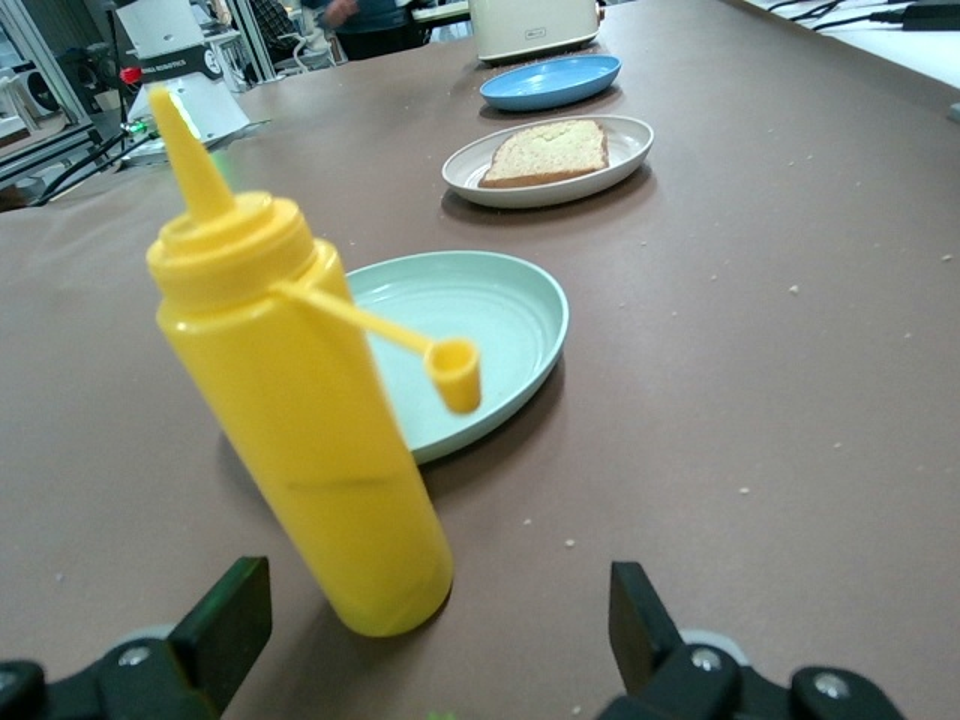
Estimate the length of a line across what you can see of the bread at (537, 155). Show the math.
Physical span ≈ 10.7 cm
Opposite edges: (493, 164), (606, 141)
Span in pixels = √((606 − 493)² + (164 − 141)²) = 115 px
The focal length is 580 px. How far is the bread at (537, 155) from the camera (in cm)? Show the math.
Depth = focal length × physical span ÷ span in pixels = 580 × 10.7 ÷ 115 = 54.0 cm
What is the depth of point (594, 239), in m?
0.432
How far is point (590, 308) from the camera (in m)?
0.359
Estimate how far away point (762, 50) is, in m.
0.801
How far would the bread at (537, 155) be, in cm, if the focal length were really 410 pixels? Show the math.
Depth = focal length × physical span ÷ span in pixels = 410 × 10.7 ÷ 115 = 38.1 cm
